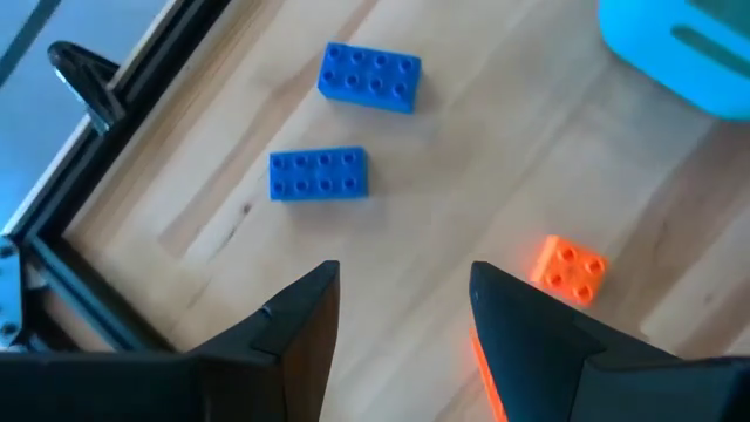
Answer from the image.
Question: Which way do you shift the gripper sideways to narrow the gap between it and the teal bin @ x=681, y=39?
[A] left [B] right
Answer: B

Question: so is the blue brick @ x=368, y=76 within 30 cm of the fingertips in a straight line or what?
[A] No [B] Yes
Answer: B

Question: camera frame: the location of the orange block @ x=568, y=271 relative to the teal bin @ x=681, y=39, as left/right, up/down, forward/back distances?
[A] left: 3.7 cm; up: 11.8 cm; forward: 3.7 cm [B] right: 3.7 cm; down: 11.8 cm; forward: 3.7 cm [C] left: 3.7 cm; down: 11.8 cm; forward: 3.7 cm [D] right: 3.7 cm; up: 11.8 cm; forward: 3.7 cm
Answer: C

